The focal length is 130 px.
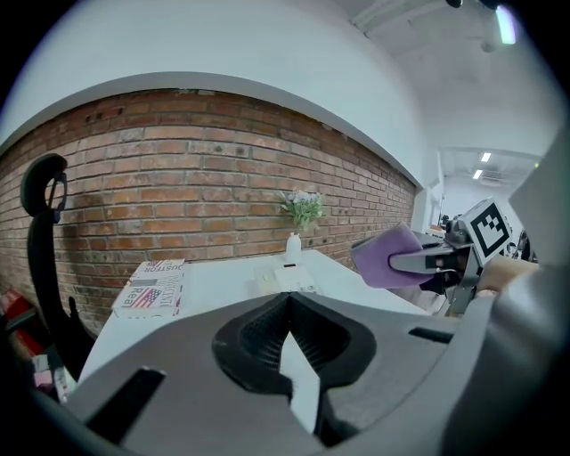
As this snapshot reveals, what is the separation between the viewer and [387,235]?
0.190 metres

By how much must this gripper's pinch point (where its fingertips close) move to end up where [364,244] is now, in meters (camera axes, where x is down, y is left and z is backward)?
(-0.022, -0.133, -0.111)

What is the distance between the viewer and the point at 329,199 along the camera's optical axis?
0.744 m

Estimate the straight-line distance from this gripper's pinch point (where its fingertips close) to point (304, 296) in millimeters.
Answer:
13

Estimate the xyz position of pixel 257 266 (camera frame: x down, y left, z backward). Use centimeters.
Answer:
(15.9, 11.4, -52.2)

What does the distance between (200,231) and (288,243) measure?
0.356m

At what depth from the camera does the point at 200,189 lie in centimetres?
44.5

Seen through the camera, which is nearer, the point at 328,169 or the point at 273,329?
the point at 273,329

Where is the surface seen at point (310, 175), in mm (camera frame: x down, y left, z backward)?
(-267, -123, -655)

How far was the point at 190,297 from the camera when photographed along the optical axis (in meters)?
0.301

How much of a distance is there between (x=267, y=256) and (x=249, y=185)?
0.328 metres

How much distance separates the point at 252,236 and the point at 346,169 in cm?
69.5

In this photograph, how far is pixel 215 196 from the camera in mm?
476

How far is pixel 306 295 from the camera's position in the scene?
0.329 ft

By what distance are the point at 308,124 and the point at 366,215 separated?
0.780 meters

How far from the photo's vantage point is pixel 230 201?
0.505 meters

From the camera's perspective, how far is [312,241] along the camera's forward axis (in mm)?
747

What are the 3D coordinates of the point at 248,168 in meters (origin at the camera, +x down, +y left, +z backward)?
(-0.239, 0.152, -0.513)

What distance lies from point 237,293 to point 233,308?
326 millimetres

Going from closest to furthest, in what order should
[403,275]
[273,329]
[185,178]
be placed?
[273,329]
[403,275]
[185,178]

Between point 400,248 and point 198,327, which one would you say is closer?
point 198,327

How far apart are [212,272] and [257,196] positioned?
13.81 inches

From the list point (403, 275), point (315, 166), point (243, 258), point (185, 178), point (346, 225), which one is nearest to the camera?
point (403, 275)

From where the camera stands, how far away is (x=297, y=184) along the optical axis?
0.630 meters

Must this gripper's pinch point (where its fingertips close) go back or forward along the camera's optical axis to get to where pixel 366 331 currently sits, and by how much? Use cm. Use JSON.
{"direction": "back", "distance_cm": 6.0}

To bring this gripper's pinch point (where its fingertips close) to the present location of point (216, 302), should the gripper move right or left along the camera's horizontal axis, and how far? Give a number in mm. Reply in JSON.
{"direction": "left", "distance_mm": 191}

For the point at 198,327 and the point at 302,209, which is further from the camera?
the point at 302,209
